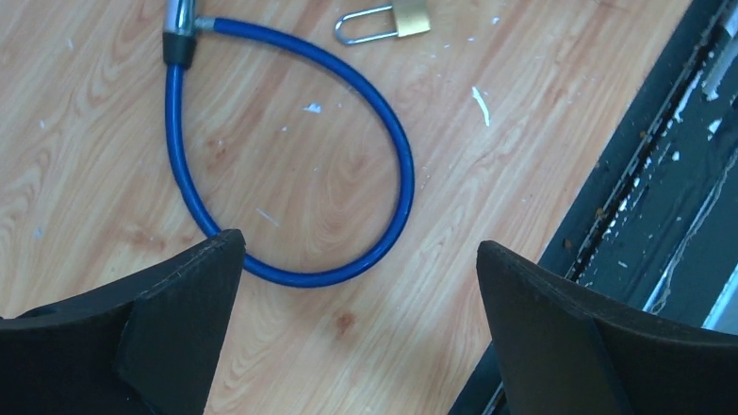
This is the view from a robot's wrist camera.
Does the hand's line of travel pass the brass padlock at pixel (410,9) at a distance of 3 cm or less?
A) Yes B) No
B

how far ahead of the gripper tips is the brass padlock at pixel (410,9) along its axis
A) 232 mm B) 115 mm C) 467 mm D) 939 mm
A

